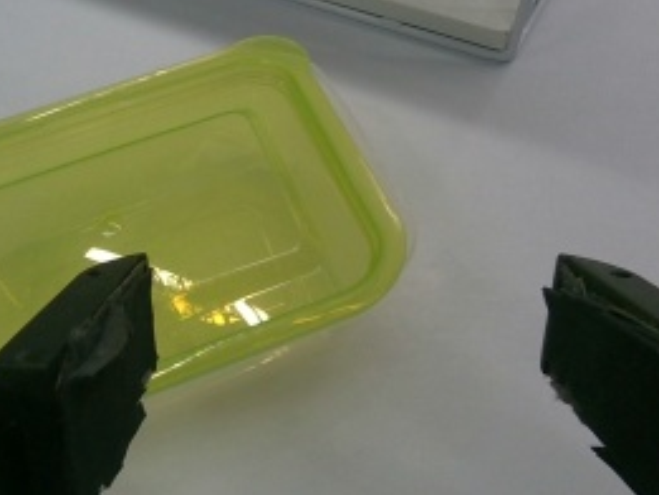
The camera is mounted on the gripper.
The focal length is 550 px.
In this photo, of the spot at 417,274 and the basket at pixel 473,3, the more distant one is the basket at pixel 473,3.
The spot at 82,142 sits 17.6 cm from the camera.
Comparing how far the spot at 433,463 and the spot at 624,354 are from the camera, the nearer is the spot at 624,354.
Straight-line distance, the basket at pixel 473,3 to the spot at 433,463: 20.5 cm.
